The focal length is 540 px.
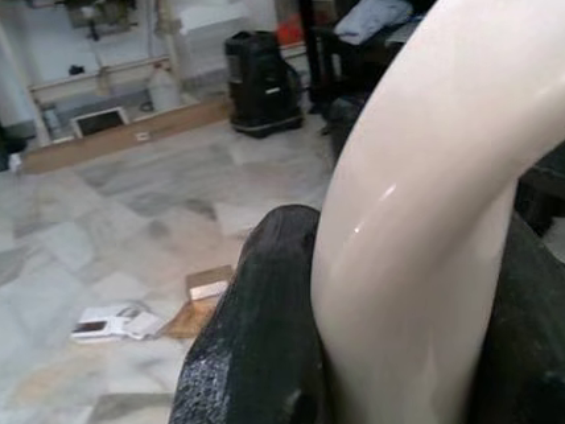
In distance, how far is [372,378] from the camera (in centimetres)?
6.3

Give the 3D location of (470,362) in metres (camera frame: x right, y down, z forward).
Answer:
(0.023, 0.018, 0.063)

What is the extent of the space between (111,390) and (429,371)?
121.5cm

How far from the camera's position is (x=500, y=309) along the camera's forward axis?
63mm

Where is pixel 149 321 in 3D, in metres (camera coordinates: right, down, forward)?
(-0.321, 0.268, 1.319)

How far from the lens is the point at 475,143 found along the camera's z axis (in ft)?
0.224

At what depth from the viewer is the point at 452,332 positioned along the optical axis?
5.9cm

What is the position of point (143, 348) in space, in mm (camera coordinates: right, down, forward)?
(-321, 316, 1253)

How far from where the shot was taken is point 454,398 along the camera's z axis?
6.5cm

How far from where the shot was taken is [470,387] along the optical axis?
2.61 inches

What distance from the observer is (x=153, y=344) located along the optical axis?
4.131 feet

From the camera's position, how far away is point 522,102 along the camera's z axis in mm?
67

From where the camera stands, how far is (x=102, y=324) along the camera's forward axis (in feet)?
4.339
